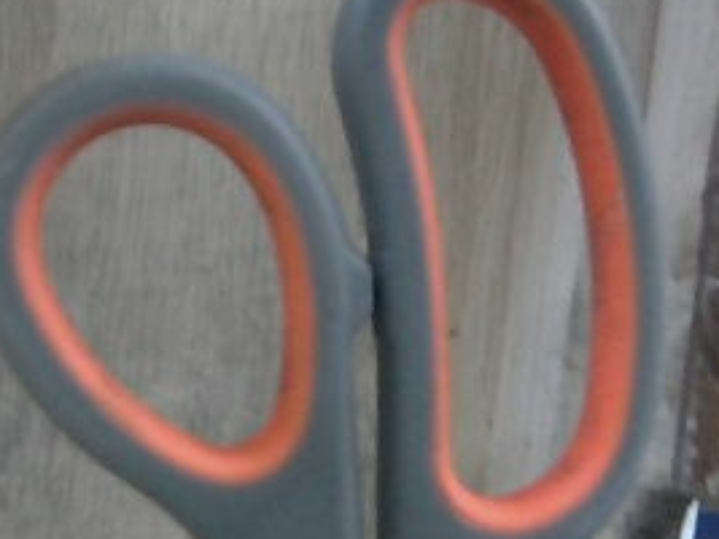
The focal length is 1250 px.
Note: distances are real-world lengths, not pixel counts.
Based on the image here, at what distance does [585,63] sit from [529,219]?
111 mm

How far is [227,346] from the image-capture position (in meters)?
0.253

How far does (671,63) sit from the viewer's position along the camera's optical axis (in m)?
0.226

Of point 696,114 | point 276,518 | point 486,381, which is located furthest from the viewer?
point 486,381

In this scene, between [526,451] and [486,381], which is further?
[486,381]

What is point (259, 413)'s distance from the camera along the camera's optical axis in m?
0.254

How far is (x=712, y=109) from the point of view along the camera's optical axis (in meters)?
0.212

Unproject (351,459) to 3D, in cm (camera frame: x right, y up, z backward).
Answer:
(-0.1, -2.2, -14.2)

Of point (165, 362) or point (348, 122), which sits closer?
point (348, 122)

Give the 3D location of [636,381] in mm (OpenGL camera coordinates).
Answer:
(33, -13, -152)

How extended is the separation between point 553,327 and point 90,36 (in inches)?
4.23

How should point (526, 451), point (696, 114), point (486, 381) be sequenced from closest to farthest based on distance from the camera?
point (696, 114) < point (526, 451) < point (486, 381)

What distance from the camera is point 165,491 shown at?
13.8 cm

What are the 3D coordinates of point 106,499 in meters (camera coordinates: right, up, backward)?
(-0.051, -0.046, -0.247)

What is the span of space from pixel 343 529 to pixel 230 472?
15 mm

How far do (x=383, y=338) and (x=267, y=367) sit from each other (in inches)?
4.43

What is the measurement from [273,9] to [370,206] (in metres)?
0.122

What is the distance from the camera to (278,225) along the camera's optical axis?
0.464 ft

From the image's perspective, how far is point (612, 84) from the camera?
0.150 metres

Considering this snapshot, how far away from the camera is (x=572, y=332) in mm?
232

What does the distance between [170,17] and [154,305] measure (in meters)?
0.058

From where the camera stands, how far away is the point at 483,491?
0.863ft

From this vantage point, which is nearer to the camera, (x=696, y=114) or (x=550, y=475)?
(x=550, y=475)
